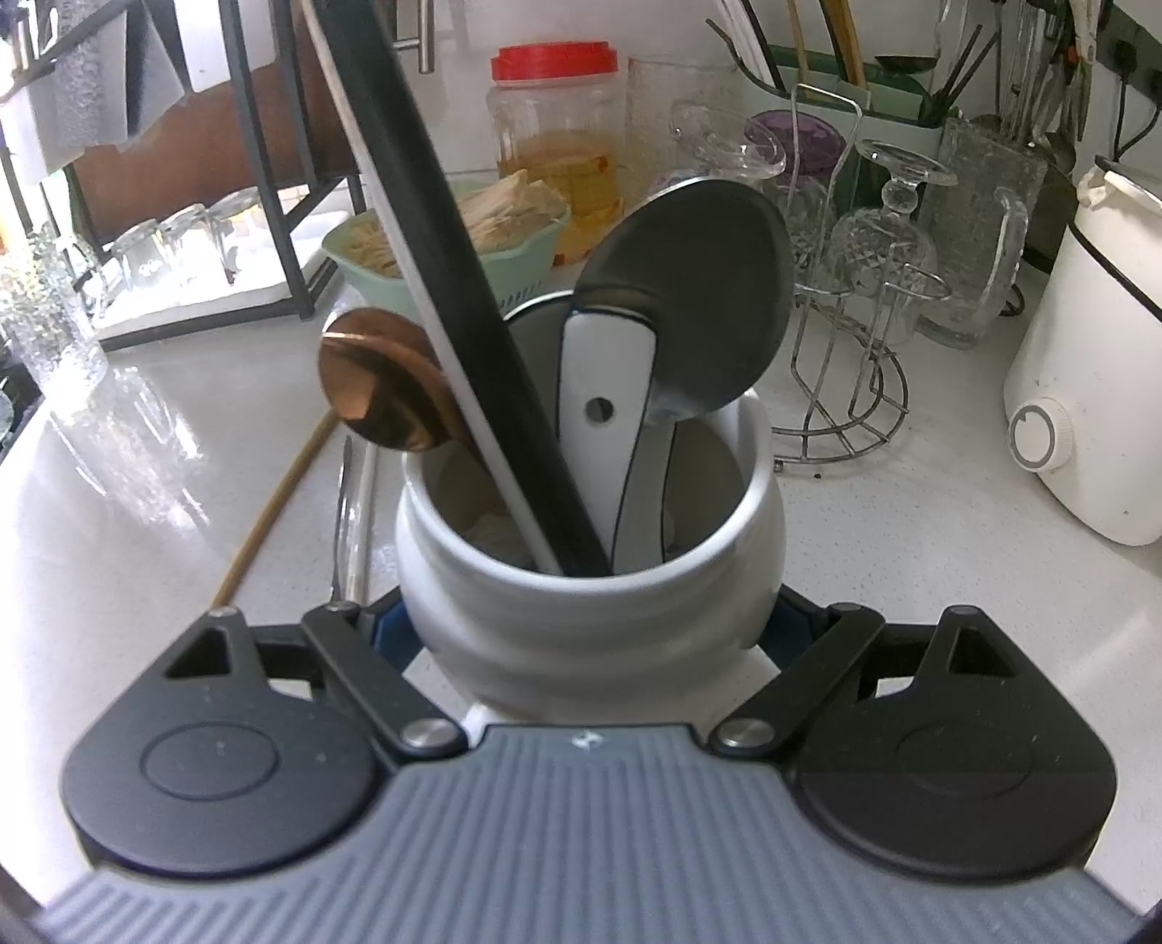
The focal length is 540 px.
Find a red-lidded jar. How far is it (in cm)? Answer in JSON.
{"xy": [554, 110], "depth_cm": 32.4}
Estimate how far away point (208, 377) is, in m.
0.314
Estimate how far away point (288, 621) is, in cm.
19.6
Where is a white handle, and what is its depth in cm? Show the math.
Position in the image: (607, 348)
Edge pixels: (584, 507), (613, 313)
Span in pixels = √((613 - 584)² + (507 - 313)²) = 196 px
Real span ≈ 3.4 cm
Distance from the camera = focal length × real span / span in pixels = 540 × 3.4 / 196 = 9.4 cm
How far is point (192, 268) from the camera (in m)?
0.372
